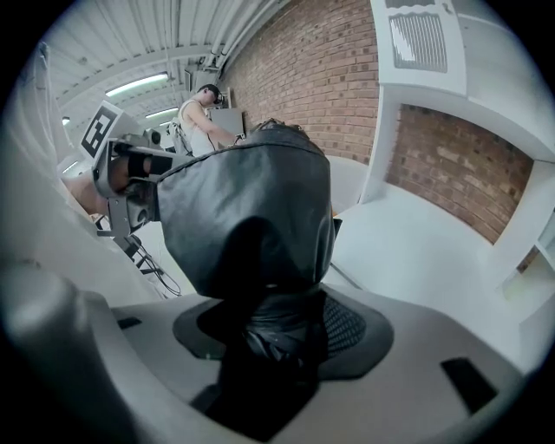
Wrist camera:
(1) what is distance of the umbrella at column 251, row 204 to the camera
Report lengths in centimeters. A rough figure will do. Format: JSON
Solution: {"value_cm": 7}
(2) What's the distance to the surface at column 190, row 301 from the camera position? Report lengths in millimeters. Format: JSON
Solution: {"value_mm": 68}
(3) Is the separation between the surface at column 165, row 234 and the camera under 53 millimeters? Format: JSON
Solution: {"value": false}
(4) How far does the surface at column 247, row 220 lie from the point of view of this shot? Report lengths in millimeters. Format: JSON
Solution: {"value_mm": 68}
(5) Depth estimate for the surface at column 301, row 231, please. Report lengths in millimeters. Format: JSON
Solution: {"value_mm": 78}
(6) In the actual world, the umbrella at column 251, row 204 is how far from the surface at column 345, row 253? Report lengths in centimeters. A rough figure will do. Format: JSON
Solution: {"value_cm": 35}
